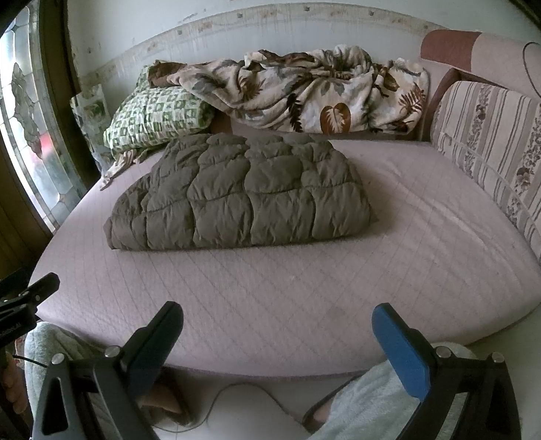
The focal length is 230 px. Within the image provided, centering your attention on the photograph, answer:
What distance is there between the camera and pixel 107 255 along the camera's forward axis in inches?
15.83

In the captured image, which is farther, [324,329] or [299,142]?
[299,142]

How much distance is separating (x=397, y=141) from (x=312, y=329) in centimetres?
75.5

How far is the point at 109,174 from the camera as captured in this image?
757 mm

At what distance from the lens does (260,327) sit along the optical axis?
267mm

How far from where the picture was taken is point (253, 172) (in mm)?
381

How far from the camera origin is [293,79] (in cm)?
71.9

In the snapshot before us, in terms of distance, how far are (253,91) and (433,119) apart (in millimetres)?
679

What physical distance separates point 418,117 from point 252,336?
84.2cm

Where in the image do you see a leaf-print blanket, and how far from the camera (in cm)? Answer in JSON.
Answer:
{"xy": [309, 90], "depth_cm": 72.6}

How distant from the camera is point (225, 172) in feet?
1.239

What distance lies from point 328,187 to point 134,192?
39.2 cm

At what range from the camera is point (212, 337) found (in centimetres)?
26.0

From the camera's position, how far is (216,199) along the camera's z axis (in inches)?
13.92

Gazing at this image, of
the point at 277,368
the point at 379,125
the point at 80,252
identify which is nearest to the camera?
the point at 277,368

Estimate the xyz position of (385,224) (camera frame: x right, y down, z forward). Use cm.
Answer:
(21.1, 0.6, 37.9)

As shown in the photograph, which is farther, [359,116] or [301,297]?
[359,116]

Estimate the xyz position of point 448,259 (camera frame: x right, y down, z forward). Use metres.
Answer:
(0.303, 0.062, 0.294)
